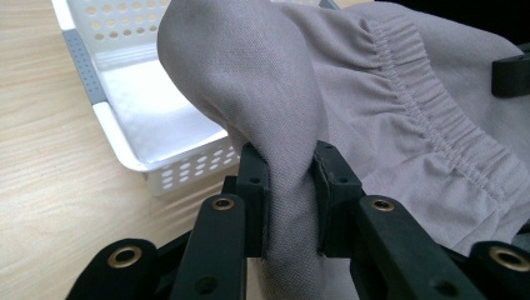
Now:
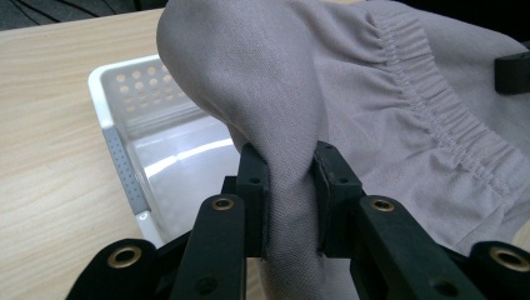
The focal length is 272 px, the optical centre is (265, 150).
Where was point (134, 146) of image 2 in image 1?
[103, 76]
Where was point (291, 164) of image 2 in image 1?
moved
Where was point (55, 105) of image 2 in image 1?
[19, 35]
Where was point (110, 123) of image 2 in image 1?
[72, 26]
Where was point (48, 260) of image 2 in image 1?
[4, 174]
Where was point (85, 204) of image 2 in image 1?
[48, 125]
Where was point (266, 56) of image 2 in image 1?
moved
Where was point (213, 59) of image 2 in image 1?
moved
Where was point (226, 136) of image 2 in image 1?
hidden
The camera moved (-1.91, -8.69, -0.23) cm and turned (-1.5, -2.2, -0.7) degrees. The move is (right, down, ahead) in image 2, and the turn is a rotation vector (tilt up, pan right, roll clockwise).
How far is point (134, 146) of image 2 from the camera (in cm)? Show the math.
In image 1: (103, 76)
Lens distortion: small
Corrected for the turn = (103, 76) rotated by (1.5, 2.2, 0.7) degrees = (117, 68)
Parallax in y = 68 - 146 = -78 px
Pixels from centre = 68 - 150 = -82 px
Depth = (focal length × move down - pixels from centre × move ahead) / parallax = (272 × (-8.69) - (-82) × (-0.23)) / (-78) = (-2363.68 - 18.86) / (-78) = -2382.54 / (-78) = 30.5 cm
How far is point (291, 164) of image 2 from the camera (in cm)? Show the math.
In image 1: it moved, so can't triangulate
Depth by eye ≈ 9.3 cm
